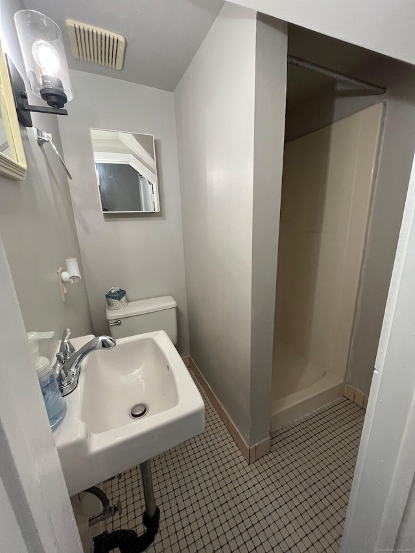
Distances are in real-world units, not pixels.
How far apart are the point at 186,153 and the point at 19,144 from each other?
3.38ft

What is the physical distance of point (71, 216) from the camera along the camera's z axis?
1.35m

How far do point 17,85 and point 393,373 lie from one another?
130cm

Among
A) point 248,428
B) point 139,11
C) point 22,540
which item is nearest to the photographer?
point 22,540

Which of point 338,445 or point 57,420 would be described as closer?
point 57,420

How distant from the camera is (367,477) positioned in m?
0.54

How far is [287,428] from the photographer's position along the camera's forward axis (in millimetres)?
1449

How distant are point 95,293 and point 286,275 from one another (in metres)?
1.65

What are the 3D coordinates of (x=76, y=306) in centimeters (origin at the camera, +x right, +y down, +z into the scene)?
(-71, 16, 117)

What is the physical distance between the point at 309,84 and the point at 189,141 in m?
0.85

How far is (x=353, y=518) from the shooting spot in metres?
0.60

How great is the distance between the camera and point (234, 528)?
99 cm

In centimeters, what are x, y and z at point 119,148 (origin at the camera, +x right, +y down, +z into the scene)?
(-57, -83, 139)

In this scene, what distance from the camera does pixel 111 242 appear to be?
5.15 ft

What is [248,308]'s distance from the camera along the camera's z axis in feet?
3.38

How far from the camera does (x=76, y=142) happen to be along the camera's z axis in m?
1.36

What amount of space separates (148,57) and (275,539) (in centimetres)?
245

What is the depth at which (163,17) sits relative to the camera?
948 mm

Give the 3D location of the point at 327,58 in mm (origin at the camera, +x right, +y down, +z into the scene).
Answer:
(654, -1195, 1179)

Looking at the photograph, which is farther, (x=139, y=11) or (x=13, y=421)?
(x=139, y=11)

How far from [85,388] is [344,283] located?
1650 mm

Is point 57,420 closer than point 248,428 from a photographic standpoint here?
Yes

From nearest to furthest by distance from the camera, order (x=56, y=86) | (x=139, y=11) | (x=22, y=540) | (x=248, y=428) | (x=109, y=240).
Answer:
1. (x=22, y=540)
2. (x=56, y=86)
3. (x=139, y=11)
4. (x=248, y=428)
5. (x=109, y=240)
